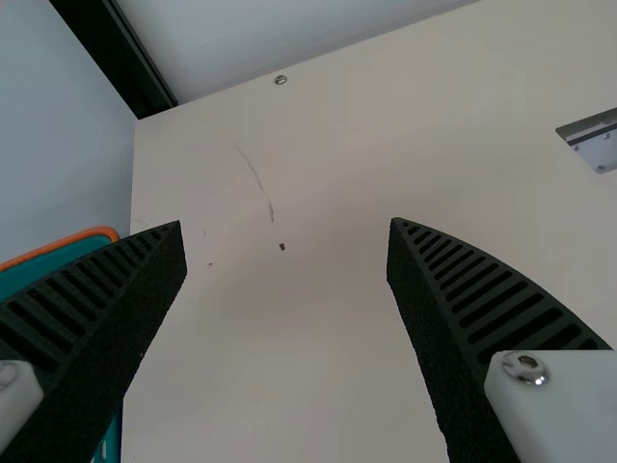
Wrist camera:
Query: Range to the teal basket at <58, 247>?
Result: Around 414 millimetres.
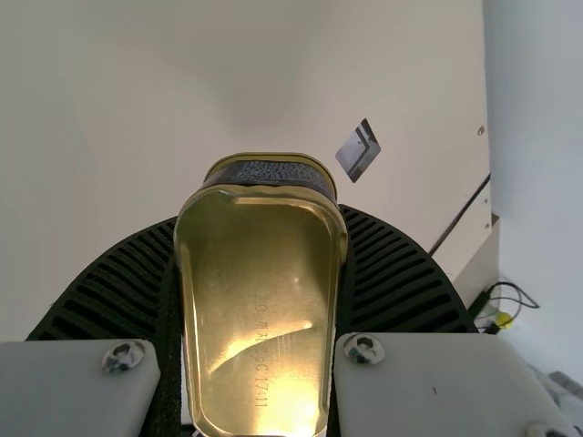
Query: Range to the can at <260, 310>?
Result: Around 105 millimetres.
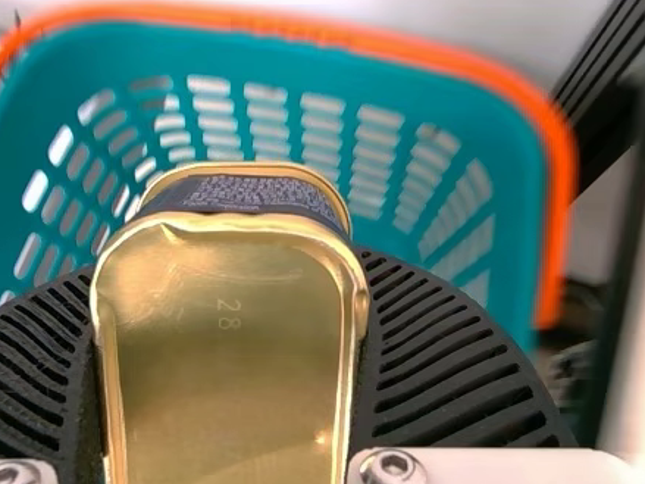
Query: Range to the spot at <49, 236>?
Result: Around 314 millimetres.
